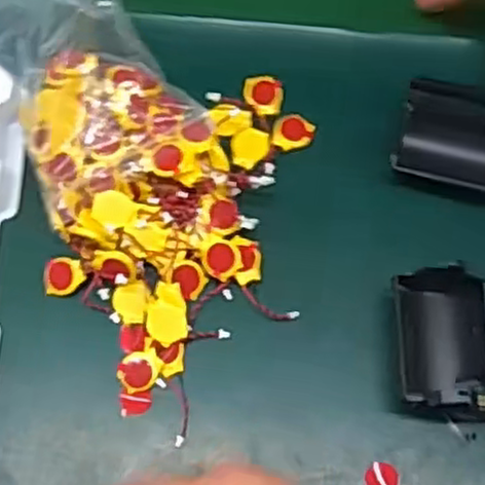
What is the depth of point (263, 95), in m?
0.422
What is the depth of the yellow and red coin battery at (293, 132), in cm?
41.7
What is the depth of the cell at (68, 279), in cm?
39.7
